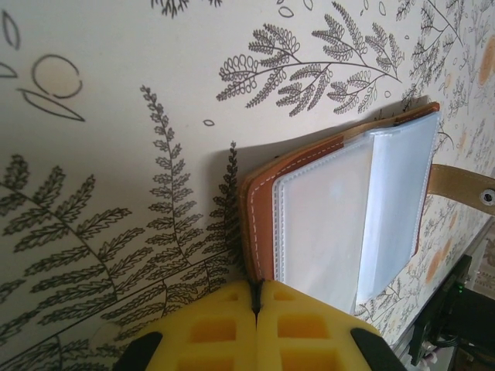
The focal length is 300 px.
1. lateral/vertical alignment correction for the wallet @ (x=332, y=209)
I need it in m. Reply in plain English.
For a straight-on approach to the wallet @ (x=332, y=209), shift the end effector 0.03 meters to the right and 0.01 meters up.
2. Is the tan strap @ (x=466, y=187) at a distance of less than 0.3 meters from the tips of the gripper fingers?
Yes.
3. How far is the wallet @ (x=332, y=209) in front of your fingers, counting only the gripper's forward direction, in m? Reply in plain English.
The gripper's remaining advance to be level with the wallet @ (x=332, y=209) is 0.03 meters.
